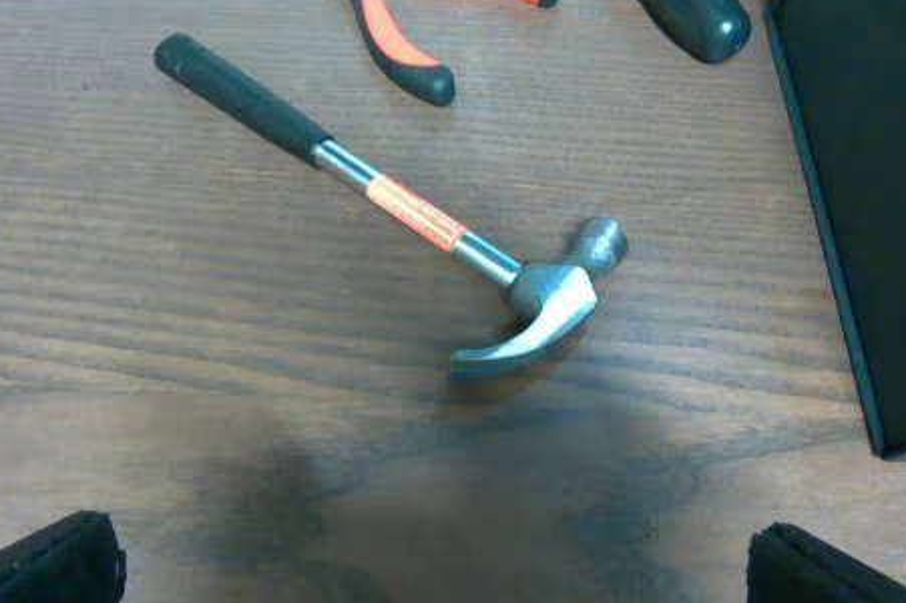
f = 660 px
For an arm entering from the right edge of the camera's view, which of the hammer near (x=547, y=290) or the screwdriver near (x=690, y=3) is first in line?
the screwdriver
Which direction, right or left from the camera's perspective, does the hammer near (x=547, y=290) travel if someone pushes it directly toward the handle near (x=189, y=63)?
left
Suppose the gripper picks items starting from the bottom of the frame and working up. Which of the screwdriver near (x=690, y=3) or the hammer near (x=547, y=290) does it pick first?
the hammer
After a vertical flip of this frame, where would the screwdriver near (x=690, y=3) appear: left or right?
right
